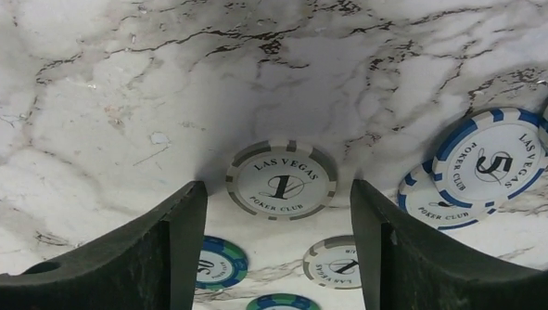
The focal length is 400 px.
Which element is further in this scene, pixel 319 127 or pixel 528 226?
pixel 528 226

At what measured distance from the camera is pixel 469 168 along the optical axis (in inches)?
5.15

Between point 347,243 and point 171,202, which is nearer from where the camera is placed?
point 171,202

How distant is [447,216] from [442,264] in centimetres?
9.1

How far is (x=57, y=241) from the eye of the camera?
183mm

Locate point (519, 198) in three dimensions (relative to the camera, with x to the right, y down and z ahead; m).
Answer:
(0.094, 0.017, 0.149)

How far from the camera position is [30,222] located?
174mm

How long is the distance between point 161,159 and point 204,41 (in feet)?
0.166

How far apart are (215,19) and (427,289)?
83 mm

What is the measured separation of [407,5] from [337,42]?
0.020 metres

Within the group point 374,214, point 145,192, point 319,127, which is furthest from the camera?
point 145,192

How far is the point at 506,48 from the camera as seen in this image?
10.8 centimetres

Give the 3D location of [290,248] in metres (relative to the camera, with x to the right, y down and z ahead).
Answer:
(0.007, 0.041, 0.178)

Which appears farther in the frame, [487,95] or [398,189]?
[398,189]

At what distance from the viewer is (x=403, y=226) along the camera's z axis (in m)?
0.097

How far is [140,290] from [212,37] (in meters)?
0.066

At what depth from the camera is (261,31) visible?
109mm

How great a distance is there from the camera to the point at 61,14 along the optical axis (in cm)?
10.8

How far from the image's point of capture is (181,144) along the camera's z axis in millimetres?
139

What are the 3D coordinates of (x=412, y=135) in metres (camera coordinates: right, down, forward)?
(0.046, -0.006, 0.131)

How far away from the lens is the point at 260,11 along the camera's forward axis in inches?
4.12

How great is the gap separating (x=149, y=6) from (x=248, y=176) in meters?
0.068

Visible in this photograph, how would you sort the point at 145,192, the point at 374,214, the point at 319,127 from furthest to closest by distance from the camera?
the point at 145,192
the point at 319,127
the point at 374,214
